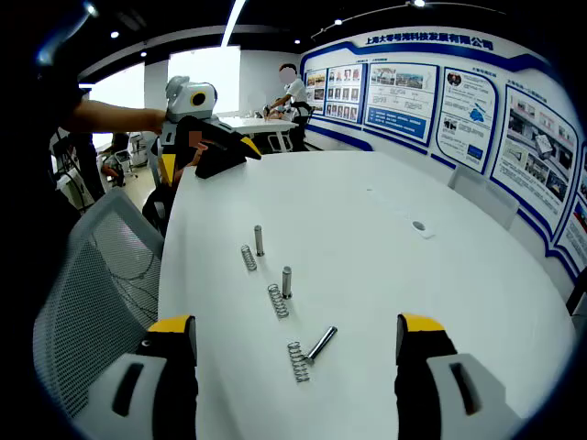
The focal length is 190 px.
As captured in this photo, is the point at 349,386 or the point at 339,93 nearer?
the point at 349,386

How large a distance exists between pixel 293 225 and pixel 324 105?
12.524 feet

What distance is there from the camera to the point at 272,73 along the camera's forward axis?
137.02 inches

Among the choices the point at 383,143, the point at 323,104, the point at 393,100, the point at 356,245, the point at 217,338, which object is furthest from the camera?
the point at 323,104

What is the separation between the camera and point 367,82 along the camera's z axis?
215.3cm

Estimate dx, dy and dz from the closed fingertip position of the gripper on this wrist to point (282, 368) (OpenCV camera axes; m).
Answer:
(-0.021, 0.102, 0.056)

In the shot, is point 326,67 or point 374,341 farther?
point 326,67

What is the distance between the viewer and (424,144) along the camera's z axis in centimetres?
175.6

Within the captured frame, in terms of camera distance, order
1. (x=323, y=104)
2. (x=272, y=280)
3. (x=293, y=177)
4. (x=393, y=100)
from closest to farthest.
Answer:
(x=272, y=280), (x=293, y=177), (x=393, y=100), (x=323, y=104)

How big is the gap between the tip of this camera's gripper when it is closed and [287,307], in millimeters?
139

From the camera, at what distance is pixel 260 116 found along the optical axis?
2978mm

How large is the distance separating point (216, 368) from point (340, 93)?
372.4 centimetres

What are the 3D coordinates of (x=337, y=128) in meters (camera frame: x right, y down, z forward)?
(0.753, -1.804, 3.174)

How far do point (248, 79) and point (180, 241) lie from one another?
4649 millimetres

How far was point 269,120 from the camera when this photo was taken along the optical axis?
7.989 feet

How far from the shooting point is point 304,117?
2.463m

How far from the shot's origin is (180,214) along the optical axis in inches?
17.04

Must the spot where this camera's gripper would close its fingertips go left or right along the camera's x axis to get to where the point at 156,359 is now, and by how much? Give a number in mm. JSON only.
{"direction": "left", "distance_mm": 68}

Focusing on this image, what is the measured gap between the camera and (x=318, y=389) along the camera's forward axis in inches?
6.32

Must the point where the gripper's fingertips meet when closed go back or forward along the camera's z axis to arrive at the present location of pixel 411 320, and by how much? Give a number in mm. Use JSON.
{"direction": "back", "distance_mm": 37}

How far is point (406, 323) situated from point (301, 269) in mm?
234

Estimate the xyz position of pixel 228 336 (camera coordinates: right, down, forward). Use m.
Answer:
(-0.087, 0.140, 0.208)

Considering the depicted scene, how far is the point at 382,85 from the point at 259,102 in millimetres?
2945

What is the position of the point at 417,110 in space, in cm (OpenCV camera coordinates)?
(142.5, -137.7, 164.5)

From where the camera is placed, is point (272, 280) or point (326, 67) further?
point (326, 67)

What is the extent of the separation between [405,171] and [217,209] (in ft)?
2.888

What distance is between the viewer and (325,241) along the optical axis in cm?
37.5
